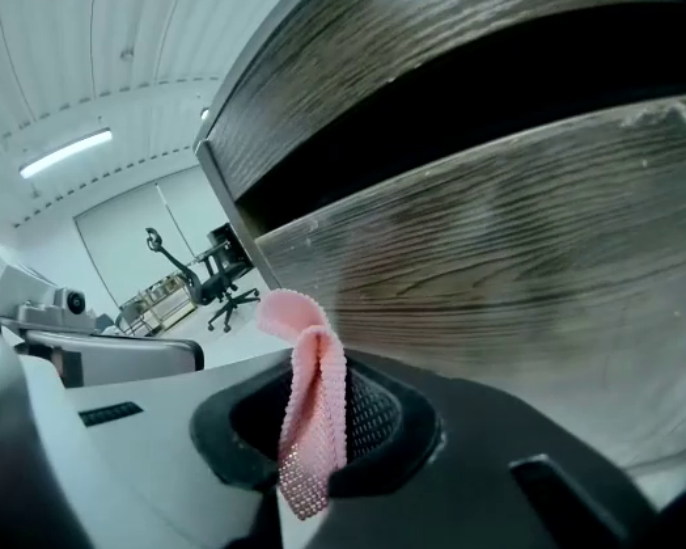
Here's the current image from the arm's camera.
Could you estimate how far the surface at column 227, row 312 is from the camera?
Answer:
I'd say 1.7 metres.
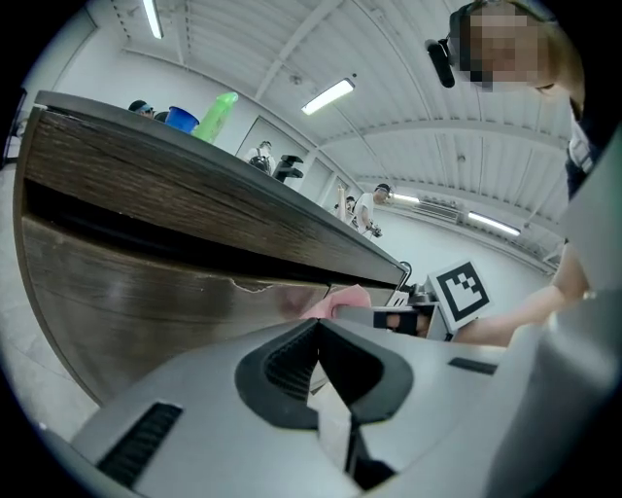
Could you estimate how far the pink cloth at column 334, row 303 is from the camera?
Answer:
I'd say 0.2 metres.
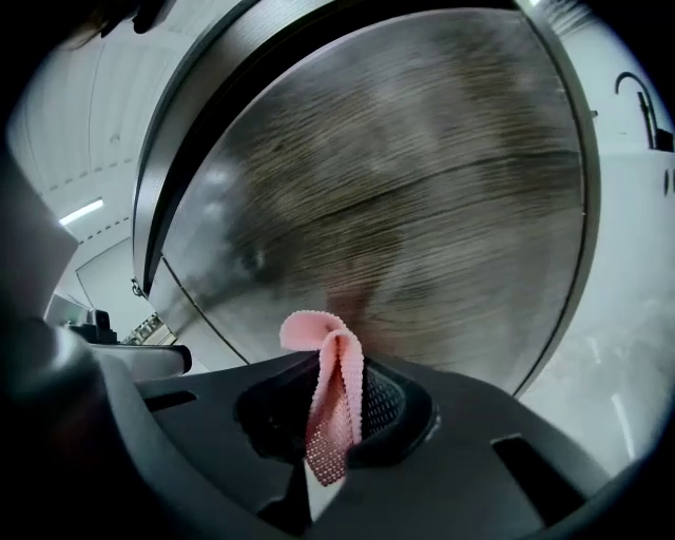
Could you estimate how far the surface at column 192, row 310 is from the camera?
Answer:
I'd say 0.2 metres.
